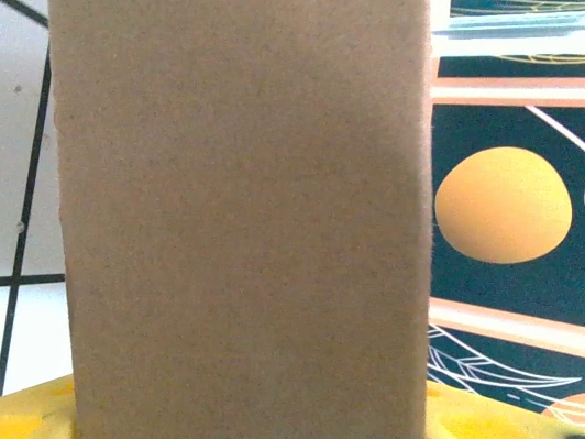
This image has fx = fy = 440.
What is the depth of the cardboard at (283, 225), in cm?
6.5
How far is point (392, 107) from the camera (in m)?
0.06
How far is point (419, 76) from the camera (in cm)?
5.9
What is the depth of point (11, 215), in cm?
16.4
